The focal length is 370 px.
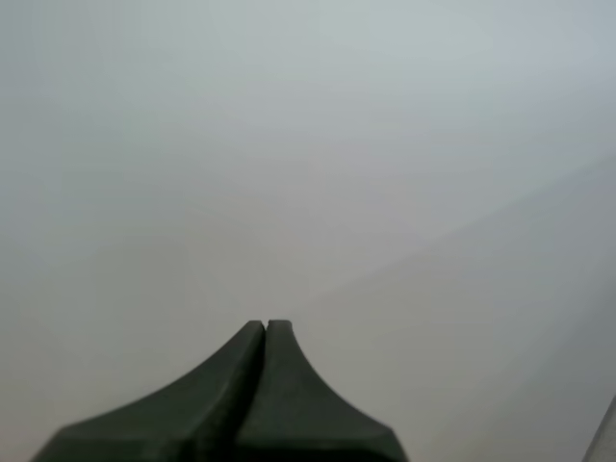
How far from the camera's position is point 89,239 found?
39.7 centimetres

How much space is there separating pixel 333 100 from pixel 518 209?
22.2 centimetres

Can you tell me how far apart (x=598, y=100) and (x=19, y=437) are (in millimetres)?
785

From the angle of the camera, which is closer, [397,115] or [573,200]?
[397,115]

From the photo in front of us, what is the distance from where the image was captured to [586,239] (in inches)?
15.60

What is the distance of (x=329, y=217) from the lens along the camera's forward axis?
0.389 m

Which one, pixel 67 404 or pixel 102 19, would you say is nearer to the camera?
pixel 102 19

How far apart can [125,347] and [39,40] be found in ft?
1.084

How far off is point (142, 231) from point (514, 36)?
40.7cm

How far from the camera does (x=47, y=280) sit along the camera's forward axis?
1.358 ft

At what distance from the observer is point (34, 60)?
34.0 centimetres

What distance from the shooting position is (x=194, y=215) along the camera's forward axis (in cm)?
38.8

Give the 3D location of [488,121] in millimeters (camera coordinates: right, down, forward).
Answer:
(172, -109, 358)

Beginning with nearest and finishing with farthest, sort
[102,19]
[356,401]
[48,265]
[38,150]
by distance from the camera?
[102,19], [38,150], [48,265], [356,401]

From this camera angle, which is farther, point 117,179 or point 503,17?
point 117,179

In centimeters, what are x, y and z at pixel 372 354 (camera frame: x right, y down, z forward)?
(7.3, 14.3, 44.2)

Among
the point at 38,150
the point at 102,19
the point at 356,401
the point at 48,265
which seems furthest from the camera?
the point at 356,401

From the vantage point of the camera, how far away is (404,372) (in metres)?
0.450

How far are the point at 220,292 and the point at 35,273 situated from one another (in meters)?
0.208

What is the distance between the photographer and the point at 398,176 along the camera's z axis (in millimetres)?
375

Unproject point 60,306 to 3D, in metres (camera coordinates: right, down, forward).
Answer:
(-0.288, 0.083, 0.425)

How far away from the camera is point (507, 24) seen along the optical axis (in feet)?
1.086

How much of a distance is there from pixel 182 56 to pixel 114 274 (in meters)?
0.242
